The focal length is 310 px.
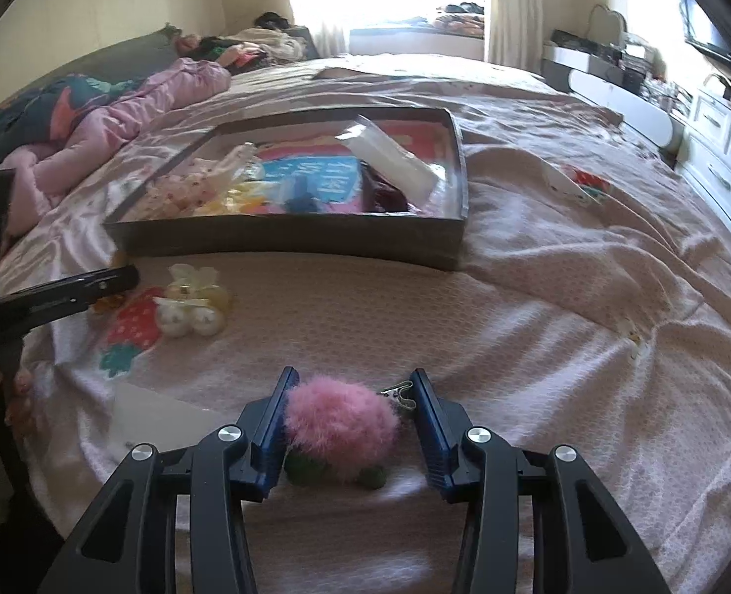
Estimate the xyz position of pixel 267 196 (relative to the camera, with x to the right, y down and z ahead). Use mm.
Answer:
(-79, -82, 229)

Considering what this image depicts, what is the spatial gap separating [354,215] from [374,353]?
0.230 ft

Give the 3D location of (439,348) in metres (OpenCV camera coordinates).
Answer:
(0.034, 0.023, 0.133)

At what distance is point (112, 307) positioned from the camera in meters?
0.168

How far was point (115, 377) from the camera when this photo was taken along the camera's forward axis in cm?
12.8

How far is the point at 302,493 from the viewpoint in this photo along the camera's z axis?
8.7 centimetres

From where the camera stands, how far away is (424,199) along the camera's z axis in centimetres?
21.1

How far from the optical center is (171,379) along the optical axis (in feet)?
0.423

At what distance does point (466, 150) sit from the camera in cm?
25.7

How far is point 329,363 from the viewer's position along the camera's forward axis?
0.133 meters

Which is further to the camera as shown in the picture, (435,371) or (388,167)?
(388,167)

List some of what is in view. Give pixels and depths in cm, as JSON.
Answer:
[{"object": "white card", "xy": [154, 412], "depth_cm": 10.6}, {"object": "pink fluffy pom-pom clip", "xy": [342, 419], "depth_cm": 8.2}, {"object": "box", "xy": [288, 236], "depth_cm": 17.0}]

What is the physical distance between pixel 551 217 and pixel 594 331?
0.106 meters

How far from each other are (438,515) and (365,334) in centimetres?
8.7

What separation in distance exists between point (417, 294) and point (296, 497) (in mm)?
111

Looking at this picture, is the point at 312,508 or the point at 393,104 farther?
the point at 393,104

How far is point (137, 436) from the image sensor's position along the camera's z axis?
98 mm

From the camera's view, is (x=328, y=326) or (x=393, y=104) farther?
(x=393, y=104)
